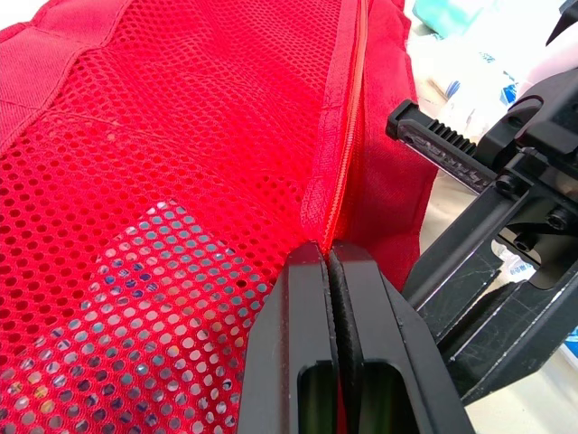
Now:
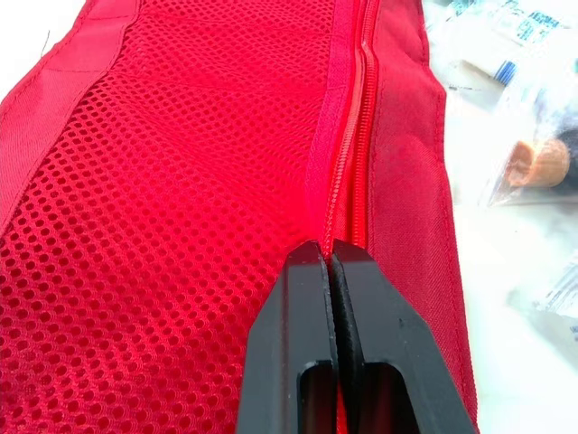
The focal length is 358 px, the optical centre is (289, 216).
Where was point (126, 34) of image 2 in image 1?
out of view
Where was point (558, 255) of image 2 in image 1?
hidden
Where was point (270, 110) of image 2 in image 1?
[275, 61]
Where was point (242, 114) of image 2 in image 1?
[251, 56]
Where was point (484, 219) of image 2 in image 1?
hidden
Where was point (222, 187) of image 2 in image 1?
[224, 99]
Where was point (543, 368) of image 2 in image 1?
hidden
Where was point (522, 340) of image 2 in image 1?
hidden
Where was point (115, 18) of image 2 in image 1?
out of view
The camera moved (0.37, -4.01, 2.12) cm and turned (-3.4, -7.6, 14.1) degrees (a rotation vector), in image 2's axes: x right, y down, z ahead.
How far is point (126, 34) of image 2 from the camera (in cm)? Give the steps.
Same point in image 1: out of view, so can't triangulate
Depth by eye ~ 17.0 cm
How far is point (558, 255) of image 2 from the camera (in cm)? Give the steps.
Same point in image 1: hidden, so can't triangulate
Depth by eye ~ 14.7 cm
